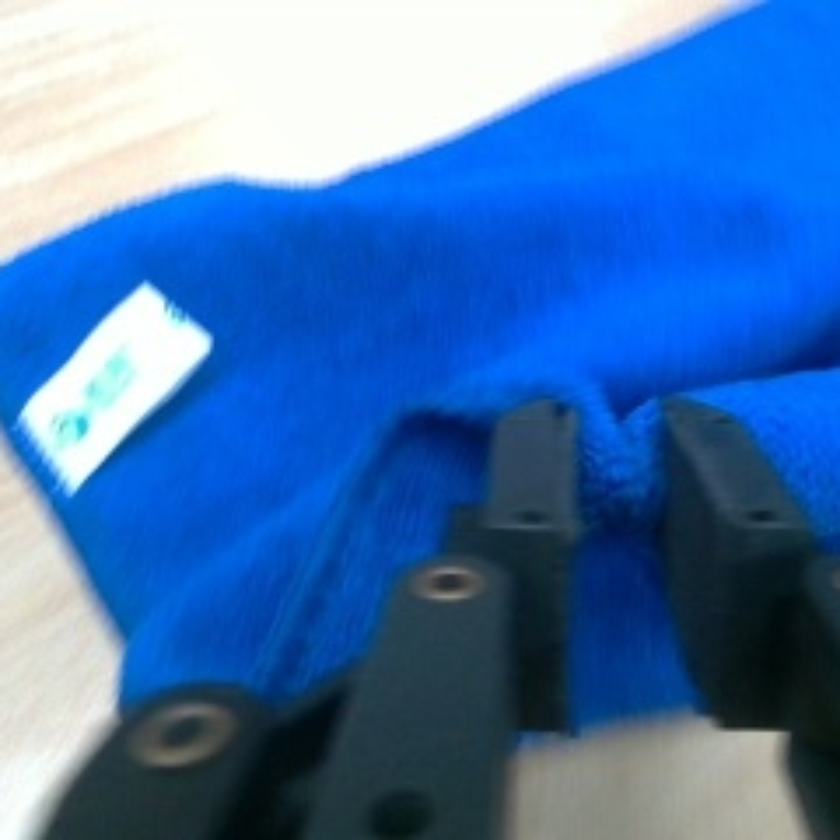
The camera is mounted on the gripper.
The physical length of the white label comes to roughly 3.4 centimeters.
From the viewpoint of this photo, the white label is 13.0 centimeters away.
